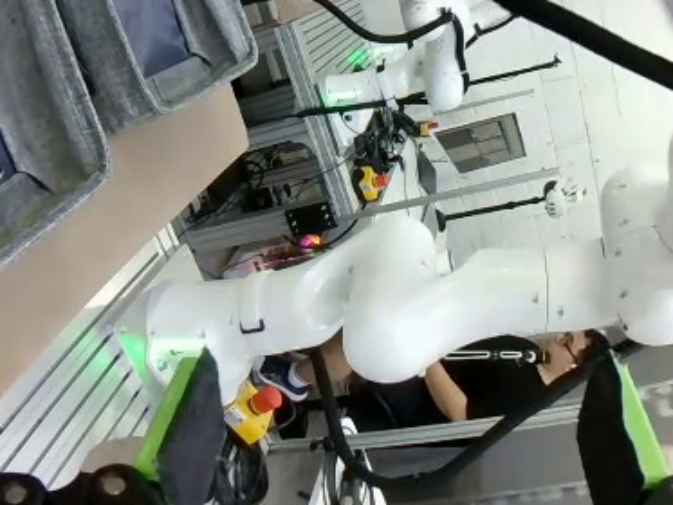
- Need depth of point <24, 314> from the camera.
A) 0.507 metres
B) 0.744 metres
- A)
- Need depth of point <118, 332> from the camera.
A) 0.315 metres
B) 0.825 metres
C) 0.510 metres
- B)
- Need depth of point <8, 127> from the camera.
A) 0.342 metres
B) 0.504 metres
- B)
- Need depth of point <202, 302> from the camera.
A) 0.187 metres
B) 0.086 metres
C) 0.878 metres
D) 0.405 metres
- C)
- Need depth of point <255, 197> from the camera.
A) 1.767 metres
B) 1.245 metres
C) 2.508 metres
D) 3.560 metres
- C)
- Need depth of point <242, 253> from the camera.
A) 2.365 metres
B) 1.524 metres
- A)
